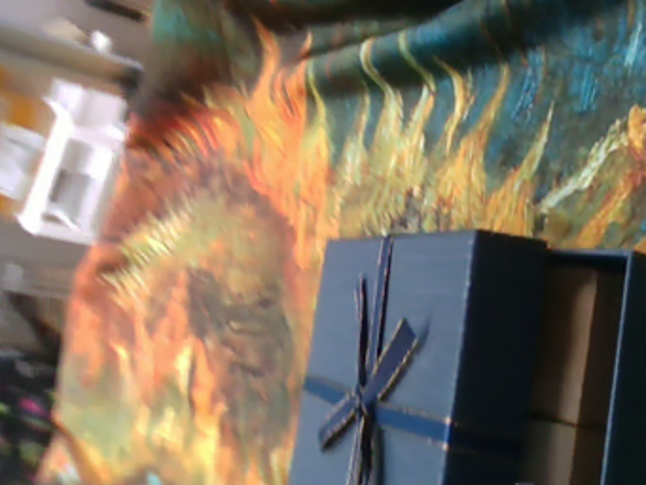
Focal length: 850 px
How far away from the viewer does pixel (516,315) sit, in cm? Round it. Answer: Its depth is about 31 cm.
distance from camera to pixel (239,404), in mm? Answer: Its depth is about 596 mm.
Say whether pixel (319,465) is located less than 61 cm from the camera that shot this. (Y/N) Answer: Y.
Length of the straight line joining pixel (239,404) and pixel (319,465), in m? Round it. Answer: Approximately 0.20 m.
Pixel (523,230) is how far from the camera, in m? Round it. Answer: I'd say 0.42 m.
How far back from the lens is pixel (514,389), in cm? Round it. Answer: The camera is 31 cm from pixel (514,389).
